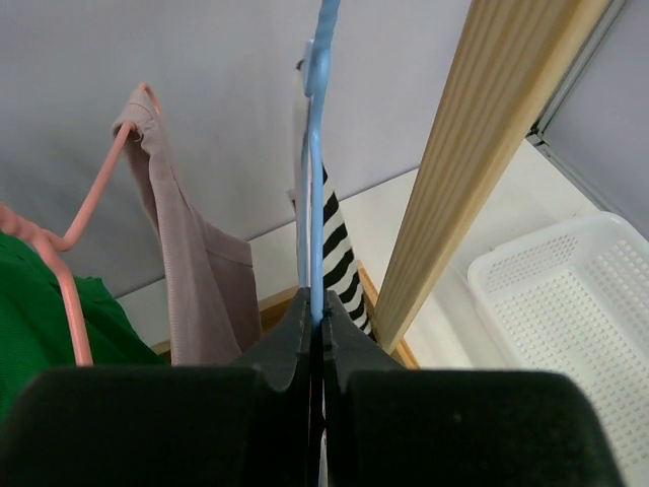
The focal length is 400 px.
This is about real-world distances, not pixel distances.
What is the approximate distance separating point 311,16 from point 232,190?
0.808 ft

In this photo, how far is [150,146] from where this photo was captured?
24.3 cm

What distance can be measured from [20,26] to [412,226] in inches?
12.91

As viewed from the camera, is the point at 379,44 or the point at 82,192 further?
the point at 379,44

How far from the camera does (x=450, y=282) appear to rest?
0.632 meters

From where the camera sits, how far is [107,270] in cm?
55.9

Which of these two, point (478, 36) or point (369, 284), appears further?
point (369, 284)

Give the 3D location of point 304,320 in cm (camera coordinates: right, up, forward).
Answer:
(-0.6, -2.0, 10.9)

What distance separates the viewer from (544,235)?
21.92 inches

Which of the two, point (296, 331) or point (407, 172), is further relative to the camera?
point (407, 172)

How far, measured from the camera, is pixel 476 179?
0.673ft

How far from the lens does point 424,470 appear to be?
30mm

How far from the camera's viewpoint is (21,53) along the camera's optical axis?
305 mm

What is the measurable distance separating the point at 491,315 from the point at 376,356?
0.462 metres

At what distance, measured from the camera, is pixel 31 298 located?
0.800 feet

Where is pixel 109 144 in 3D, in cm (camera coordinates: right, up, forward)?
(-22.4, 10.6, 40.4)

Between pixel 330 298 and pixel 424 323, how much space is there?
1.642 feet

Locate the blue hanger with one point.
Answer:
[315, 122]
